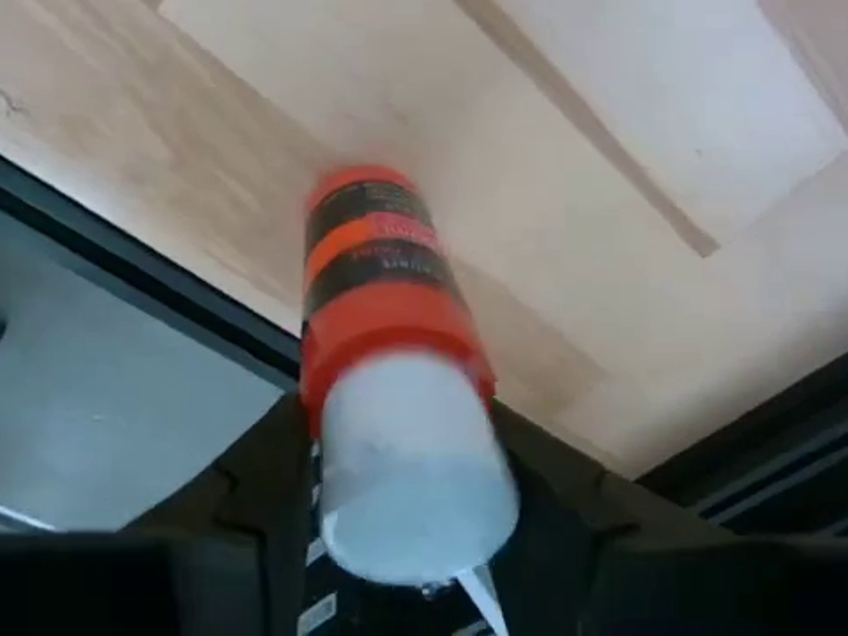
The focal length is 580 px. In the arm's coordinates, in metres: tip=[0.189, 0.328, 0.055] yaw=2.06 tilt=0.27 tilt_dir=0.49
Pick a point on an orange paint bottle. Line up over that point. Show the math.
Orange paint bottle: pixel (382, 318)
Spot straight below the gripper: (378, 252)
Error right in the picture: about -0.005 m
Error up in the picture: about 0.029 m (as if seen from straight overhead; perspective puts the point's pixel below the landing spot)
Picture right, in the arm's axes = (cos(yaw), sin(yaw)) = (cos(2.06), sin(2.06)) = (-0.470, 0.883)
Picture up, in the arm's axes = (-sin(yaw), cos(yaw)) = (-0.883, -0.470)
Move = error right * picture right + error up * picture up = -0.005 * (-0.470, 0.883) + 0.029 * (-0.883, -0.470) = (-0.023, -0.018) m
Goal = tip + move = (0.189, 0.328) + (-0.023, -0.018) = (0.166, 0.310) m
Length of the move = sqrt((-0.023)^2 + (-0.018)^2) = 0.029 m
Lined up to begin with (within 0.02 m)? 0.029 >= 0.02, so no
